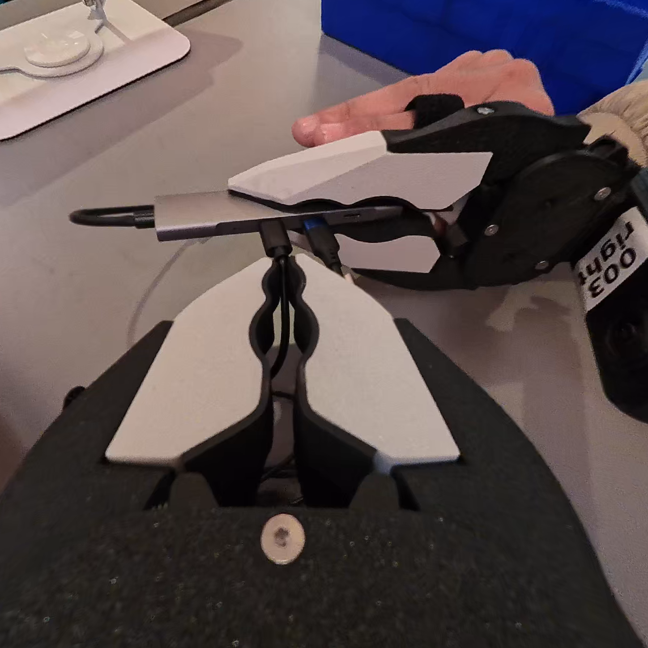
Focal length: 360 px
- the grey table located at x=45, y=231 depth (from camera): 24.0 cm
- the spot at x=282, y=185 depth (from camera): 13.4 cm
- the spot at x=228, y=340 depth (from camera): 8.7 cm
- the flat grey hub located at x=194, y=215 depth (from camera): 13.1 cm
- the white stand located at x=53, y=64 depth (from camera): 29.7 cm
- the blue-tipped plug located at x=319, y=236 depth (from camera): 13.8 cm
